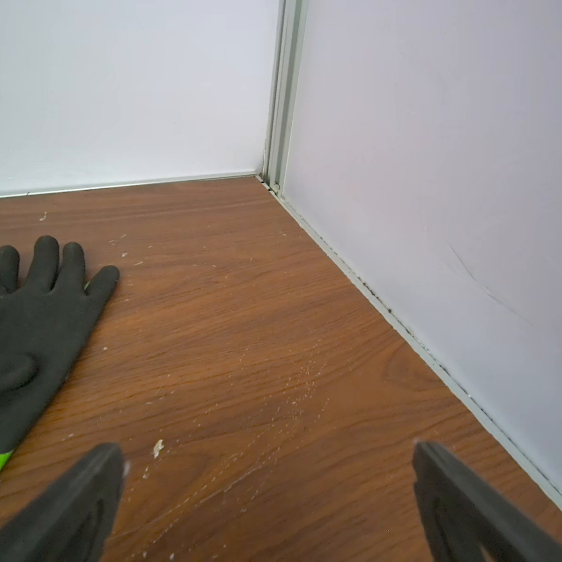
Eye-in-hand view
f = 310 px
How big is the gap between the gripper tips and the black glove near (19, 340) in centimeters? Reply in plain English. Distance from the claw tips to the black glove near (19, 340) is estimated at 23.6 cm.
